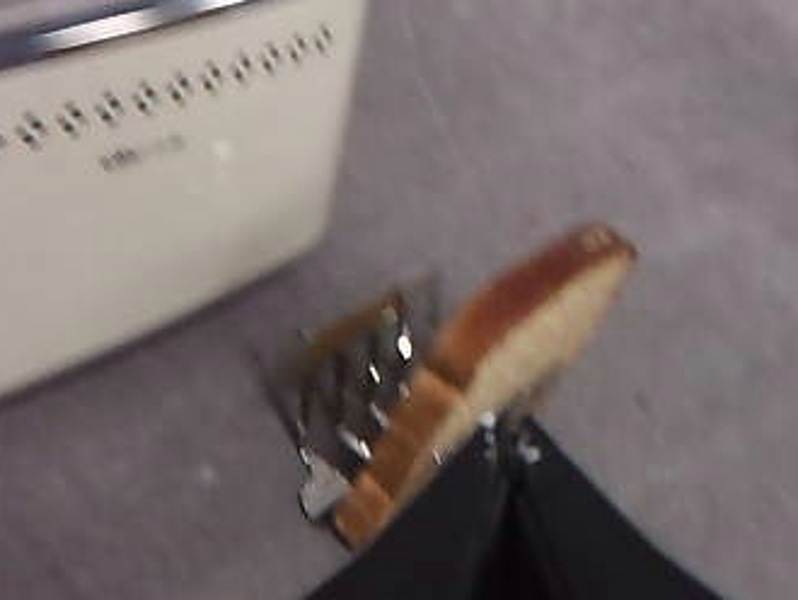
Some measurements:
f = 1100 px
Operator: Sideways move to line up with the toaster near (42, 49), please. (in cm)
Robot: From here, 14.2 centimetres left.
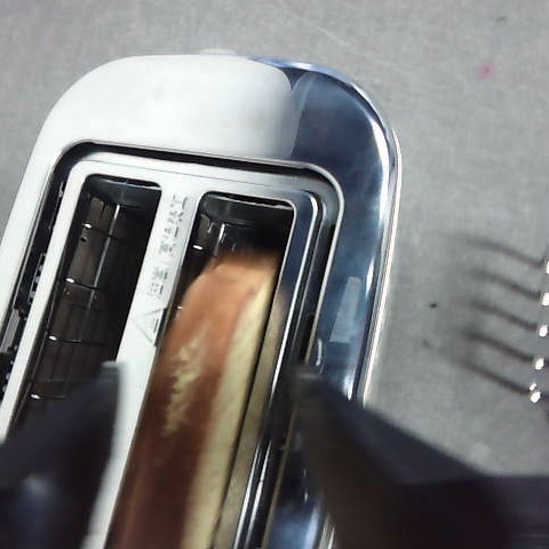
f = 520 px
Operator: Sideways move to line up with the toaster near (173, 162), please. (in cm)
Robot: From here, 1.4 centimetres left.
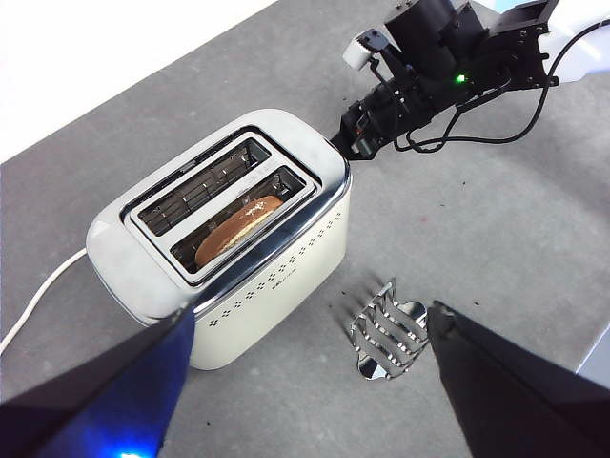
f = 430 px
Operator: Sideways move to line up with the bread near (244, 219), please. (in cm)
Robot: From here, 6.3 centimetres left.
